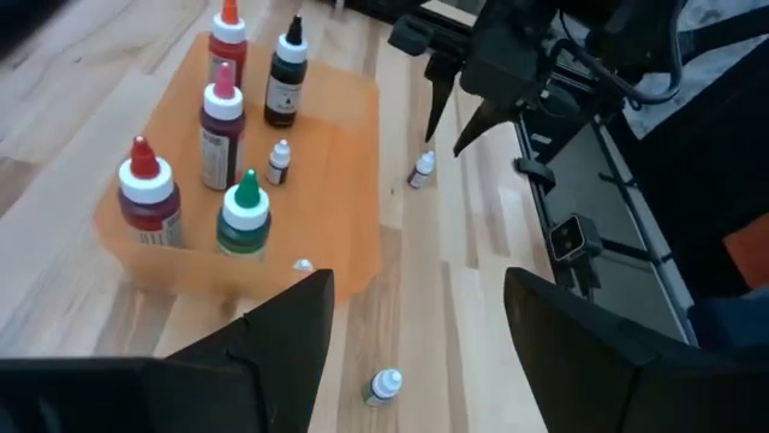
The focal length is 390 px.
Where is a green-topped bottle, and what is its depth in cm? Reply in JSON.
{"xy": [244, 221], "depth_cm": 24.0}
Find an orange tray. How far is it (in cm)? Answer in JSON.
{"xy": [325, 205], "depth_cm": 39.0}
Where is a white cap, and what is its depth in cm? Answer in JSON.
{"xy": [145, 191], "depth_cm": 22.6}
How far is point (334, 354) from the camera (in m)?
0.305
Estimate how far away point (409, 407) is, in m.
0.300
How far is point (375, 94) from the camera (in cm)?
42.6
